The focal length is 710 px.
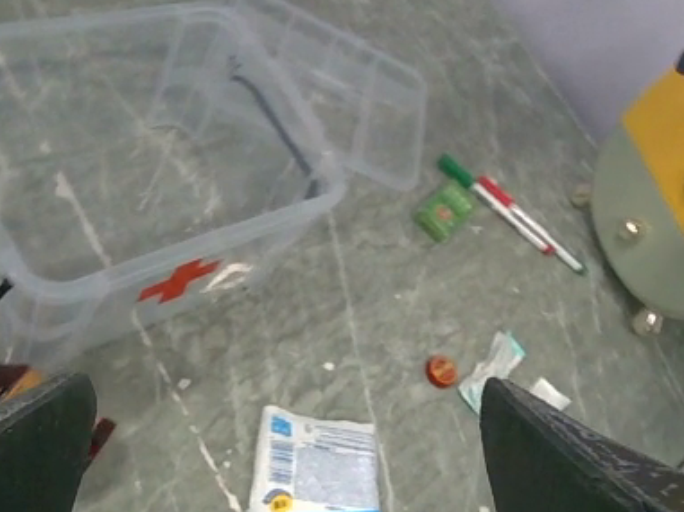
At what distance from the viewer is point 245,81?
1.644ft

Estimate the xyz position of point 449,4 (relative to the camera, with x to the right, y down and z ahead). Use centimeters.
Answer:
(12.5, -29.2, 84.5)

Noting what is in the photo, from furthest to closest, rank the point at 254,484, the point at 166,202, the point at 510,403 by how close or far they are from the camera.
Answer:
the point at 166,202 → the point at 254,484 → the point at 510,403

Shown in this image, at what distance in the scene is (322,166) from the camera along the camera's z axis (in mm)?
454

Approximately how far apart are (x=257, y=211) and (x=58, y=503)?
1.477 feet

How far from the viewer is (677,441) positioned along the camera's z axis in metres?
0.657

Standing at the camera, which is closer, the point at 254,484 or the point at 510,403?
the point at 510,403

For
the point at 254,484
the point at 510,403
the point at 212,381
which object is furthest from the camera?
the point at 212,381

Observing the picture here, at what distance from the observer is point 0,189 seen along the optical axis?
1.528ft

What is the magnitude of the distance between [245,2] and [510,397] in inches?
24.33

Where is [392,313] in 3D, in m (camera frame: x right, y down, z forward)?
(0.040, 0.047, 0.572)

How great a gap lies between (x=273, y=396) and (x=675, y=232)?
40.2 cm

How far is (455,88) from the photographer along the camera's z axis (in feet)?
2.513

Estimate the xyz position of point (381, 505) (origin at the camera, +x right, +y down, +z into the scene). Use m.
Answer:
(0.028, 0.175, 0.482)

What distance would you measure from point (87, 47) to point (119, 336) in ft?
0.596

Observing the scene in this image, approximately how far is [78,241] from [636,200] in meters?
0.505

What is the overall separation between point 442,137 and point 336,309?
0.834 feet

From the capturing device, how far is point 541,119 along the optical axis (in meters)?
0.817

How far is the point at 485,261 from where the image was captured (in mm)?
655

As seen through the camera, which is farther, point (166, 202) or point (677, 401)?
point (677, 401)

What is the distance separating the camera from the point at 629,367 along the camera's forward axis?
0.676 meters

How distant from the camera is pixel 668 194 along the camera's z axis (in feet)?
2.143
